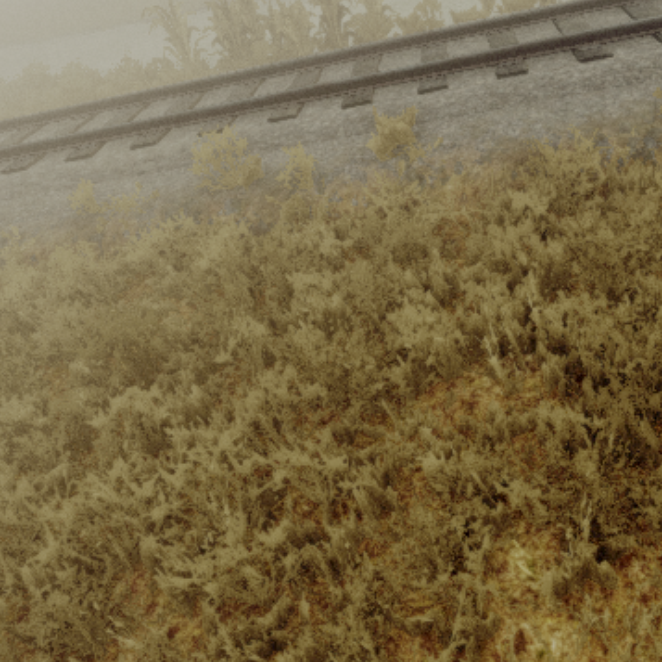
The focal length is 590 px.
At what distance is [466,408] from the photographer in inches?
162

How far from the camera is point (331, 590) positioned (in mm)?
3226

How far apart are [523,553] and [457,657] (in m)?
0.60

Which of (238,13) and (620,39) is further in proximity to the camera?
(238,13)

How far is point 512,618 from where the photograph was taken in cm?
310

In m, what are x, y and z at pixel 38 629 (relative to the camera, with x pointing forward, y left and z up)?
(3.59, 1.47, -1.49)

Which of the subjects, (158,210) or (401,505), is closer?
(401,505)

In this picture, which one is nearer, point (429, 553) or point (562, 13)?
point (429, 553)

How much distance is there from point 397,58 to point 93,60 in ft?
48.1

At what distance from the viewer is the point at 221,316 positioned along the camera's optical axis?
483 cm

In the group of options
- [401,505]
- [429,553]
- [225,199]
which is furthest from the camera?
[225,199]

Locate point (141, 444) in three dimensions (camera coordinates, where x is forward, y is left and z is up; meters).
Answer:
(4.69, 1.32, -0.76)

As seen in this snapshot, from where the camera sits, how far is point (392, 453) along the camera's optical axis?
144 inches

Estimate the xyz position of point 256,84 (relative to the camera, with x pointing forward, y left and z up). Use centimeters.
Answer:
(897, 113, 386)

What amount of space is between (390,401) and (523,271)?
1505mm

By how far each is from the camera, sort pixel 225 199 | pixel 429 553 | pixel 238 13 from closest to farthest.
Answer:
pixel 429 553 → pixel 225 199 → pixel 238 13

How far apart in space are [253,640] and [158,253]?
455 centimetres

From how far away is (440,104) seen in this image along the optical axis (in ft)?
21.9

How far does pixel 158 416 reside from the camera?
14.6ft

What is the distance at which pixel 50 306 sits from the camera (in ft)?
20.2

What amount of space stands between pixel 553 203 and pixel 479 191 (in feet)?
2.49

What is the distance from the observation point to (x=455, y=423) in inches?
160

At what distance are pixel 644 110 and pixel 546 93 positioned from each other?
1183 mm
